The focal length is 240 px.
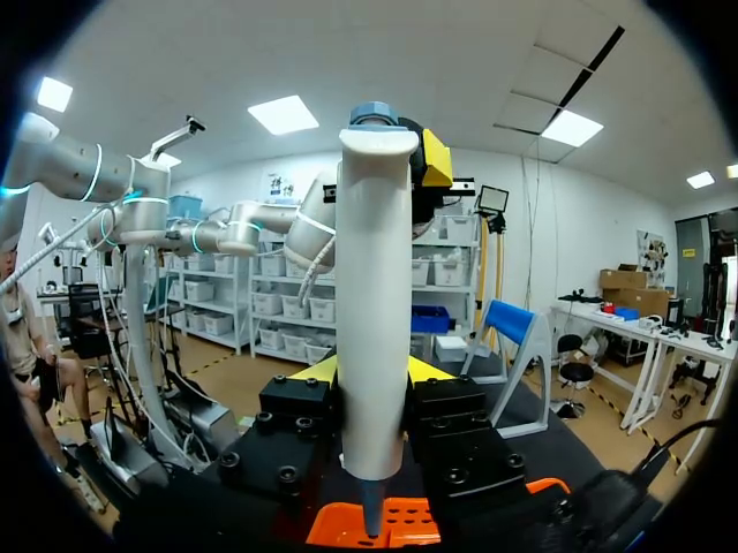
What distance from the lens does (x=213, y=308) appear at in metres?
2.561

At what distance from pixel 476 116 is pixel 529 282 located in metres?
1.943

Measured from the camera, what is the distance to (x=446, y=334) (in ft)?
6.828

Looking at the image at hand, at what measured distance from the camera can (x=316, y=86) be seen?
1647 mm

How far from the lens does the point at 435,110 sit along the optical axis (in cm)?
194.1

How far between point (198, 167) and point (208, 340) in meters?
2.761

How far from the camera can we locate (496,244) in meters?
2.529

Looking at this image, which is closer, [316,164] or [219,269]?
[219,269]

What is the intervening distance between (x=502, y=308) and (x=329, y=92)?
86.65 inches

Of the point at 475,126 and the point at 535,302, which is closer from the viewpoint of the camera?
the point at 475,126

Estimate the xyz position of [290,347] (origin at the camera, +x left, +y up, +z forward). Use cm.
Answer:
(88.9, -82.7, 237.4)

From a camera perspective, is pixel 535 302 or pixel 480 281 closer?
pixel 480 281

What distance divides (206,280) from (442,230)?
335.8 centimetres

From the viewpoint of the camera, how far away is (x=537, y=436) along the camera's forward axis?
13.10 inches

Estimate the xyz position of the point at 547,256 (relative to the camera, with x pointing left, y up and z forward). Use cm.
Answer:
(-214.6, 15.9, 246.4)

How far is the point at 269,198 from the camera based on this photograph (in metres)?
2.999

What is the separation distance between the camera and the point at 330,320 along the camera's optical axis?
2326 mm
